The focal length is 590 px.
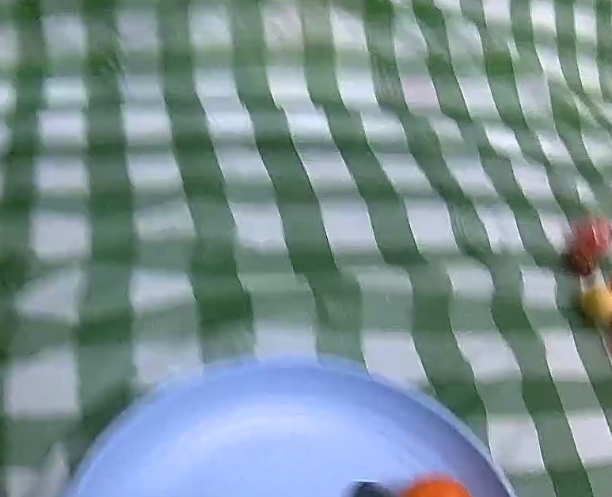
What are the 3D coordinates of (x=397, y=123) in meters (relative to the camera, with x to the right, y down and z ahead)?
(0.079, -0.106, 0.489)

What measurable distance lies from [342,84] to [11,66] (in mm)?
284

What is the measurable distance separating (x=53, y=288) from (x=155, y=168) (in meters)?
0.129

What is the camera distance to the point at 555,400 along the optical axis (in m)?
0.316

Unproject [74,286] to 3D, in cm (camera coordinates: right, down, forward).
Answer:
(-12.0, 1.9, 29.1)

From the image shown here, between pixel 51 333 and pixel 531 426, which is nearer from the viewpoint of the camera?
pixel 51 333

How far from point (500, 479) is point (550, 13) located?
1.718 feet

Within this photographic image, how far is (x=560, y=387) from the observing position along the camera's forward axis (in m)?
0.324

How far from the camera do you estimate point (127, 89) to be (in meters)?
0.455

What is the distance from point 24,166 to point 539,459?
0.363 m

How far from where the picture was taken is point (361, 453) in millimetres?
256

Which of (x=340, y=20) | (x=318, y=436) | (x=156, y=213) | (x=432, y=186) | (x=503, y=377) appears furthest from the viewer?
(x=340, y=20)

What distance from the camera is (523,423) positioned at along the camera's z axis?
298 millimetres

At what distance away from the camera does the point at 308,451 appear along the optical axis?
251 millimetres

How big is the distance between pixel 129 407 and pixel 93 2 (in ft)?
1.167

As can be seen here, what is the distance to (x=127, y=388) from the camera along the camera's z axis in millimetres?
254

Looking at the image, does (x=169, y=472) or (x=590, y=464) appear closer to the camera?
(x=169, y=472)

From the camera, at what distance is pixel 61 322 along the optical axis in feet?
0.889

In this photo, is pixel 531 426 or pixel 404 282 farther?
pixel 404 282

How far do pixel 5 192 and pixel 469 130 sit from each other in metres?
0.380

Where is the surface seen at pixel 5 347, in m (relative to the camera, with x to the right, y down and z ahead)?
(-0.143, 0.045, 0.252)

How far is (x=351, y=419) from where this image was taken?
0.265 metres

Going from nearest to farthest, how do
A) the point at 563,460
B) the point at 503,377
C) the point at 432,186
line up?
1. the point at 563,460
2. the point at 503,377
3. the point at 432,186
